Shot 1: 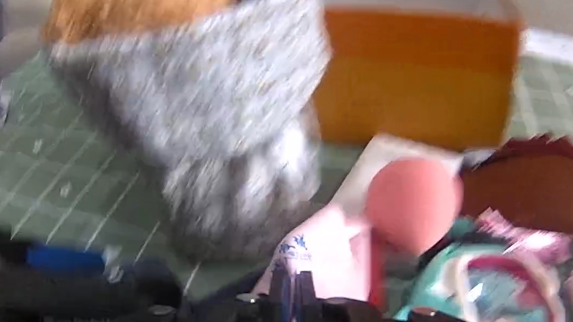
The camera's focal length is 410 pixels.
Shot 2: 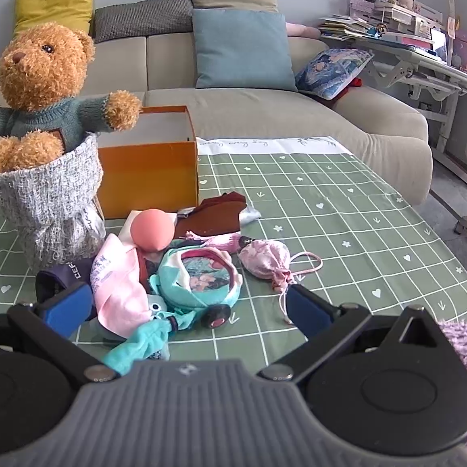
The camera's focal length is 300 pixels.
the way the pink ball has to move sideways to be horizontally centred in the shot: right.
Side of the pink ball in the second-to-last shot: right.
